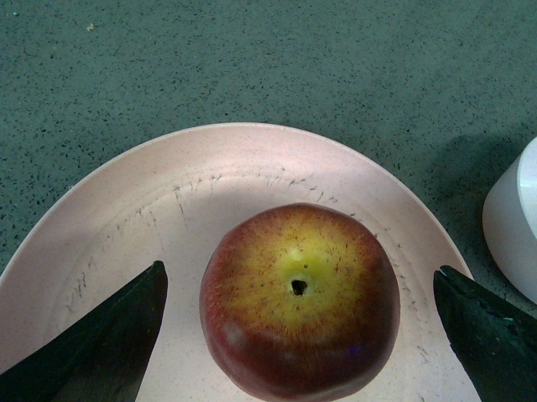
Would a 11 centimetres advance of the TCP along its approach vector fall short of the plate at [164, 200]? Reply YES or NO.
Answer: NO.
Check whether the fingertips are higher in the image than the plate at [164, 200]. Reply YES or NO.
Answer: NO.
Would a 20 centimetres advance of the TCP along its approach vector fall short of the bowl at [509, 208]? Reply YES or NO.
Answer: NO.
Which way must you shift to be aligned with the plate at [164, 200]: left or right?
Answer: Left.
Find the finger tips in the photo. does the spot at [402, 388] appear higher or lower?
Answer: The spot at [402, 388] is lower in the photo.
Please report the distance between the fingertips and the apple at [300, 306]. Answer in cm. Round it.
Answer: 1 centimetre.
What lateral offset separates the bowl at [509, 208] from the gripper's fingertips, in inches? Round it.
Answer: Right 5 inches.
